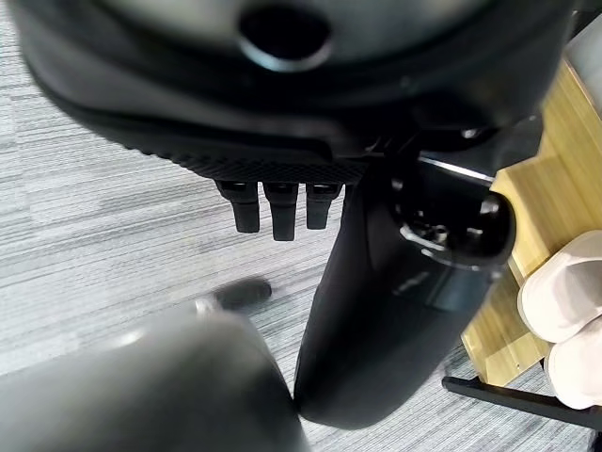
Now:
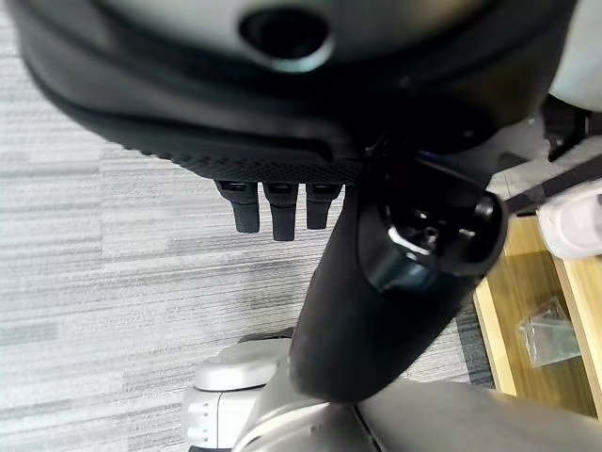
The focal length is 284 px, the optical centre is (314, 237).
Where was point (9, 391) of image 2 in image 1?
out of view
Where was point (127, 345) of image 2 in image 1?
[76, 306]
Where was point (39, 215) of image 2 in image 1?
out of view
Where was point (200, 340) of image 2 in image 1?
[153, 289]
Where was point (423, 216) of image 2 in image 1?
on the gripper
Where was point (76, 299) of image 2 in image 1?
[13, 271]
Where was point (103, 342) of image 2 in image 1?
[50, 307]
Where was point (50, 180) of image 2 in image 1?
out of view
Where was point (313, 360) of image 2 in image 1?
on the gripper
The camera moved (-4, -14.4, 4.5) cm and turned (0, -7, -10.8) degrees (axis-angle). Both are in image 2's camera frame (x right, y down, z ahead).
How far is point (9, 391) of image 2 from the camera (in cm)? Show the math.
In image 1: out of view, so can't triangulate
Estimated depth ≈ 46.0 cm
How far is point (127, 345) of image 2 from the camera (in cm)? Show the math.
In image 1: (76, 306)
Lens distortion: small
Corrected for the turn = (76, 306) rotated by (0, 7, 10.8) degrees = (122, 261)
Shift in y = 261 - 345 = -84 px
Pixels from centre = 261 - 237 = 24 px
Depth = (focal length × move down - pixels from centre × move ahead) / shift = (284 × (-14.4) - 24 × 4.5) / (-84) = (-4089.6 - 108) / (-84) = -4197.6 / (-84) = 50.0 cm
